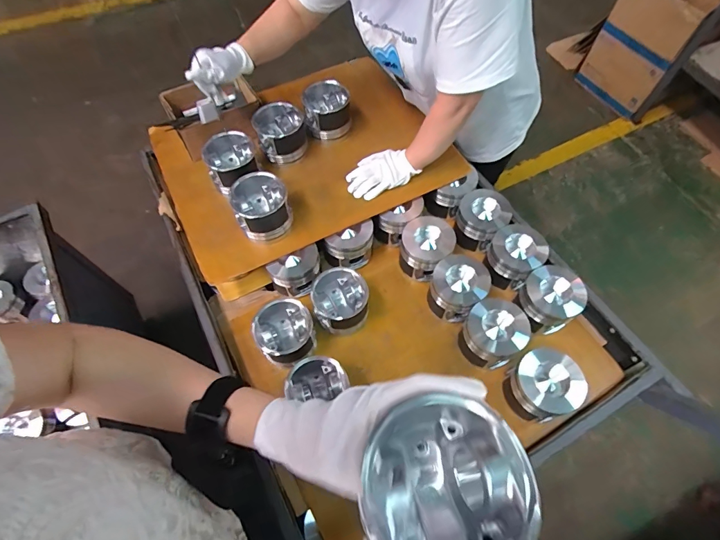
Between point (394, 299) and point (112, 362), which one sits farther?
point (394, 299)

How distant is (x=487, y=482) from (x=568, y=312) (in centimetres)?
59.2

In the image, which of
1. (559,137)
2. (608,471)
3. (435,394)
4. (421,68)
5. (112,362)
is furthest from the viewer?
(559,137)

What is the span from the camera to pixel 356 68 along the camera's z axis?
1.09 metres

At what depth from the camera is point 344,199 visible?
90.4 cm

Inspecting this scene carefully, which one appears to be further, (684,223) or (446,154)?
(684,223)

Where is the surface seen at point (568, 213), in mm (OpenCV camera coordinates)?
(925, -251, 1763)

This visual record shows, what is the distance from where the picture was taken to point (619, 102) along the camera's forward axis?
202.8cm

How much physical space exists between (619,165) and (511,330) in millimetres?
1614

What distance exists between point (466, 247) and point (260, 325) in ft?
1.63

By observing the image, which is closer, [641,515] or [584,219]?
[641,515]

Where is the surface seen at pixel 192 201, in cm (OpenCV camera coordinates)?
(-37.7, -15.4, 89.3)

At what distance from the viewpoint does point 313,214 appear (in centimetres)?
88.2

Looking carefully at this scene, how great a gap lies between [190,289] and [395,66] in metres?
0.62

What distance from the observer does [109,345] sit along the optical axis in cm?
35.3

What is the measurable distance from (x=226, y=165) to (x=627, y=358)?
37.39 inches

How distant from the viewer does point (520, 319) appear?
74.8 cm

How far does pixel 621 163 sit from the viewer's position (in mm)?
1895

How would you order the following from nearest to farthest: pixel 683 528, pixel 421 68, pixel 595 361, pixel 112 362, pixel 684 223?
pixel 112 362 → pixel 421 68 → pixel 595 361 → pixel 683 528 → pixel 684 223

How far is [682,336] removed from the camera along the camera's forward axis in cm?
148.5

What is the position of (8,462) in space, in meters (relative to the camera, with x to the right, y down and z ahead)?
(-0.186, 0.102, 0.210)

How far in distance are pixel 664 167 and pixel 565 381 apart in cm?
174.8

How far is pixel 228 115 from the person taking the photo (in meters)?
0.90
